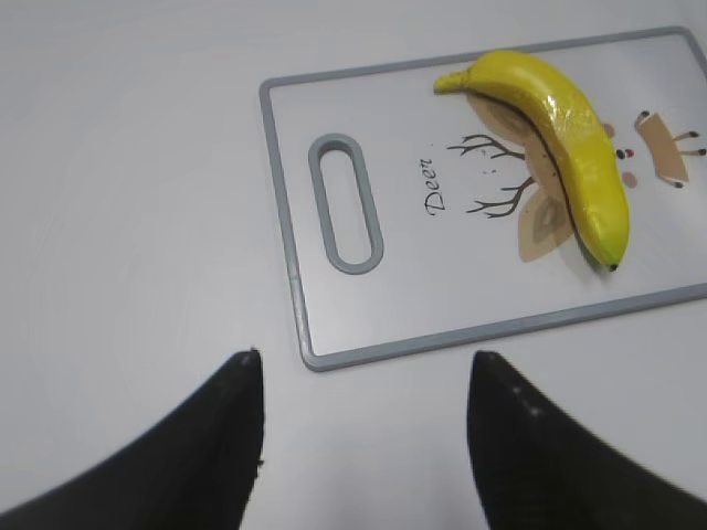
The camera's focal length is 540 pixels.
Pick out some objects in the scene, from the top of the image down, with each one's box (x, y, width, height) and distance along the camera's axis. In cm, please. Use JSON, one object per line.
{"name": "white cutting board", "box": [261, 29, 446, 341], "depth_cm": 36.3}
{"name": "yellow banana", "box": [434, 51, 196, 218], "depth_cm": 36.5}

